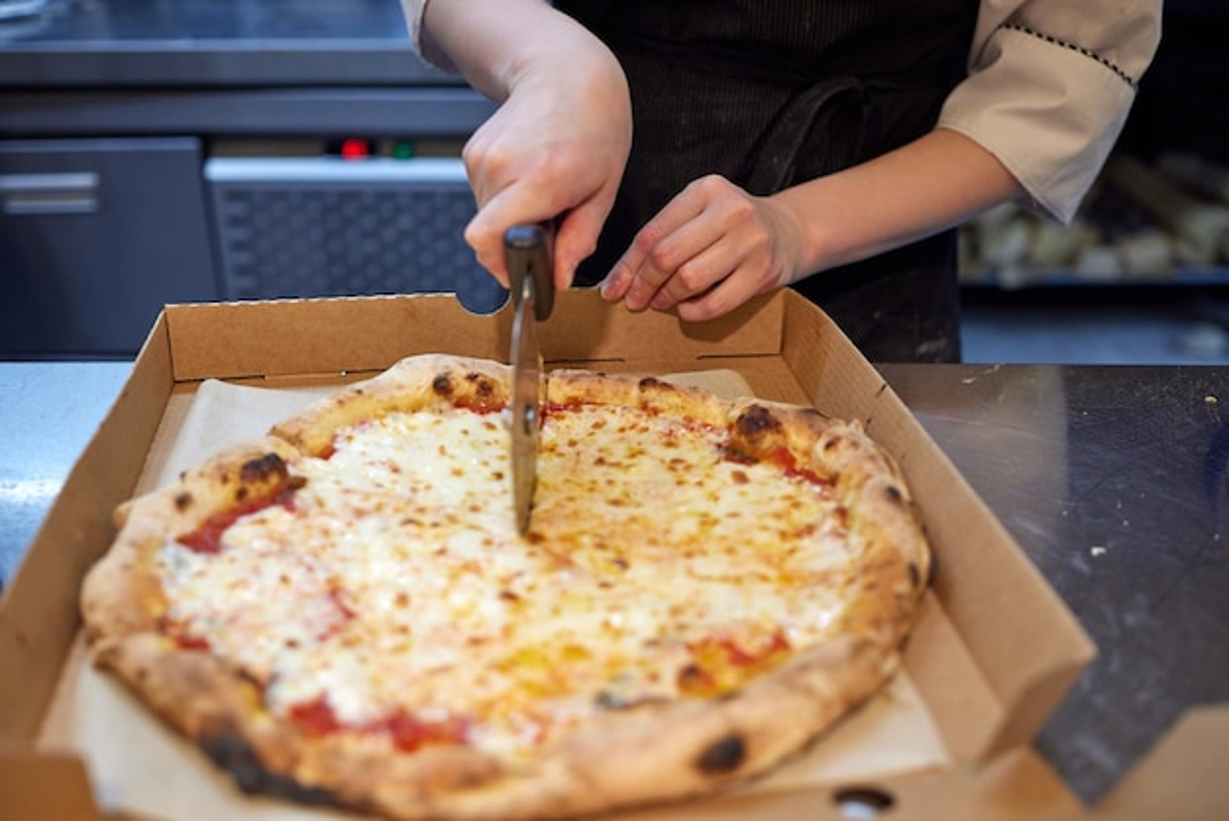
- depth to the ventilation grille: 1.50 m
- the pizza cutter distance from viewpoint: 0.87 m
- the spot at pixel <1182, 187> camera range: 1.85 m
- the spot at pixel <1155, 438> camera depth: 0.97 m
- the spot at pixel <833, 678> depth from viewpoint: 0.76 m
